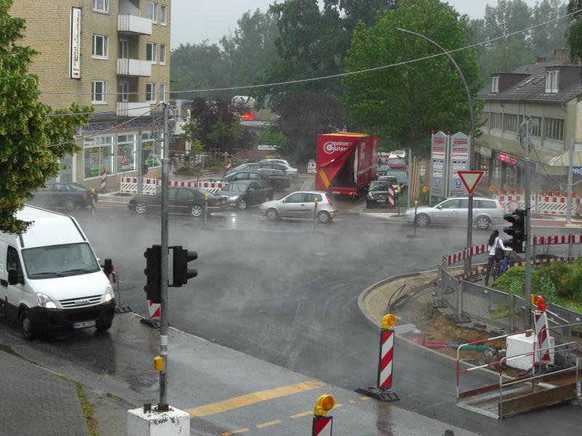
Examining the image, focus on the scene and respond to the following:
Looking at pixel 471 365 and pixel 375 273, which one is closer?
pixel 471 365

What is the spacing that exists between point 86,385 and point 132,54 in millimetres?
41599

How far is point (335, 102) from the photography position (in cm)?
6681

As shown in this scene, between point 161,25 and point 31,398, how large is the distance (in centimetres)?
4700

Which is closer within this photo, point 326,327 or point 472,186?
point 326,327

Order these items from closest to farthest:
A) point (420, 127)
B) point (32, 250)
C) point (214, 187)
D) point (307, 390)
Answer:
point (307, 390), point (32, 250), point (214, 187), point (420, 127)

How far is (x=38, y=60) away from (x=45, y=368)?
112ft

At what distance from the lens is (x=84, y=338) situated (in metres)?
15.6

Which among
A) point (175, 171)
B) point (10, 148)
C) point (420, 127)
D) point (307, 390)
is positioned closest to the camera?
point (10, 148)

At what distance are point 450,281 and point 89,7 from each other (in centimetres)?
3452

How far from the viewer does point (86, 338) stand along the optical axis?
15.6 m

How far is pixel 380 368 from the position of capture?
41.1 feet

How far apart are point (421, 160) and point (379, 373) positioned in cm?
4186

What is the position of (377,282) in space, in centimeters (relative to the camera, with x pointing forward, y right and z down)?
(2152, 234, 173)

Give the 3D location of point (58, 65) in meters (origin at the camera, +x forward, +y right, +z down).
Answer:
(44.28, -12.89, -8.45)

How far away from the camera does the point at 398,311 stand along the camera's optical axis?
1892cm

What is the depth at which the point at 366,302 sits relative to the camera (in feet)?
63.9

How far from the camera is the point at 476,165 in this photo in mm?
69375

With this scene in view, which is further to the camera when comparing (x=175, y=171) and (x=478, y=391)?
(x=175, y=171)

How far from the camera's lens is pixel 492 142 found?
60.2 metres

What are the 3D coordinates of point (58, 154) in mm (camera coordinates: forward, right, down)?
(13391, -3898, -1068)

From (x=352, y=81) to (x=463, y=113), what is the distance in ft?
23.7

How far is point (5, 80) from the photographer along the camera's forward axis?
34.8 ft
